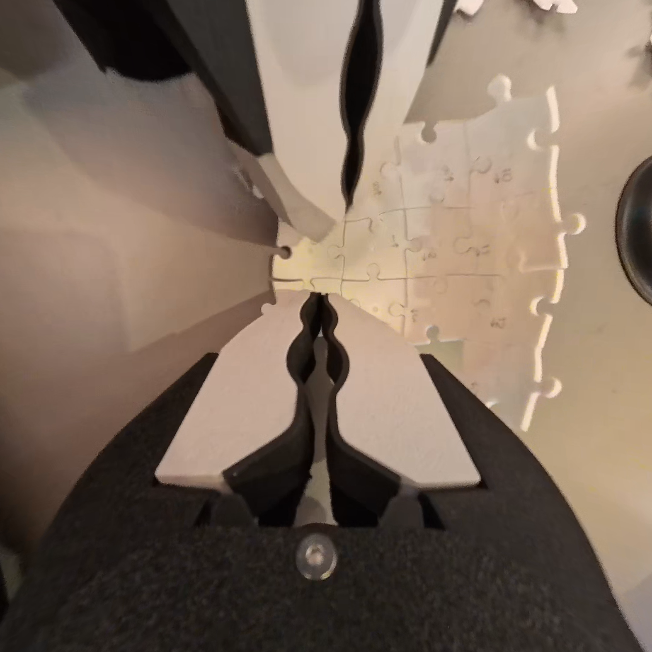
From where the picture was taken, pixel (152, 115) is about 13 cm away.
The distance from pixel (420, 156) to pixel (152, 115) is 11 cm.
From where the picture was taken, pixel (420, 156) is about 12 cm away.
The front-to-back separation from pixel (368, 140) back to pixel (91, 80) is 3 cm.
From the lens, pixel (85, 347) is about 13 cm away.
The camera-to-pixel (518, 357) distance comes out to 10 cm.
